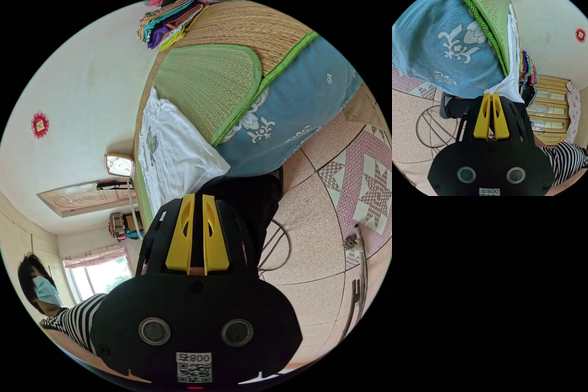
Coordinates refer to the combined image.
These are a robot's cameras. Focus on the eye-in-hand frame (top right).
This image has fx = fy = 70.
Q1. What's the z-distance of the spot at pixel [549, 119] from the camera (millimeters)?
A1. 1359mm.

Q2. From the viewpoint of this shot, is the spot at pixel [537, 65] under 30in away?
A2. Nope.

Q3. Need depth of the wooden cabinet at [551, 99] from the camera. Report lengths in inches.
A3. 55.0in.

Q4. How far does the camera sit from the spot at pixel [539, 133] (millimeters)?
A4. 1383mm.

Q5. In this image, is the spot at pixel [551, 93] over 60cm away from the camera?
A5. Yep.

